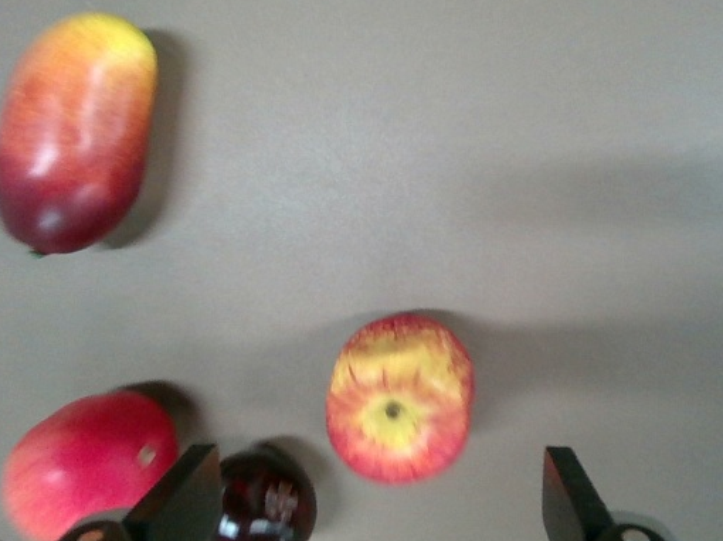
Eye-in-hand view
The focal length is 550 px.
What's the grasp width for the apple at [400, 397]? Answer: 62 mm
